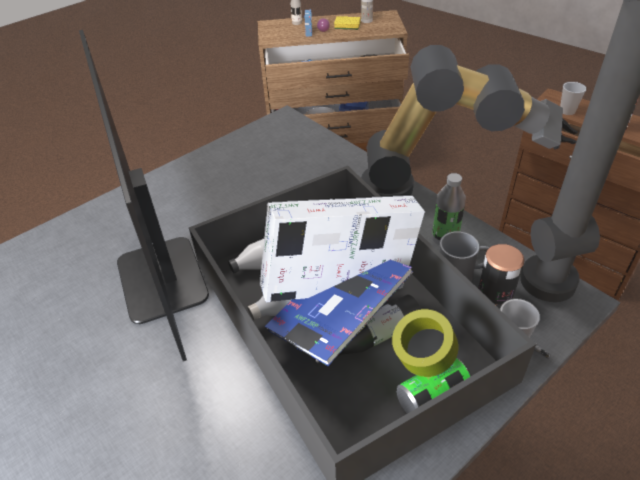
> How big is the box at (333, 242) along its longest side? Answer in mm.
~289 mm
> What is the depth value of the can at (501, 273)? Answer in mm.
~1119 mm
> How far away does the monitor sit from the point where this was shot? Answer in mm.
~1299 mm
